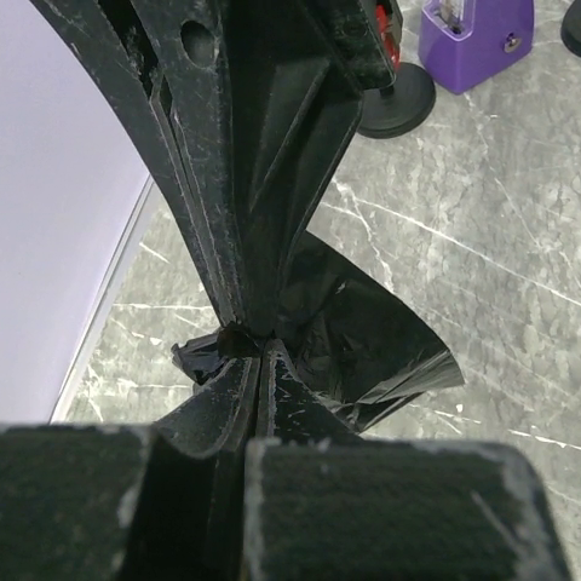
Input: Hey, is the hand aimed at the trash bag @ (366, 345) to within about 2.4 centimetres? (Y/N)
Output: N
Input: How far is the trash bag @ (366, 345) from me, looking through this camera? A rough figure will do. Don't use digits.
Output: eighteen centimetres
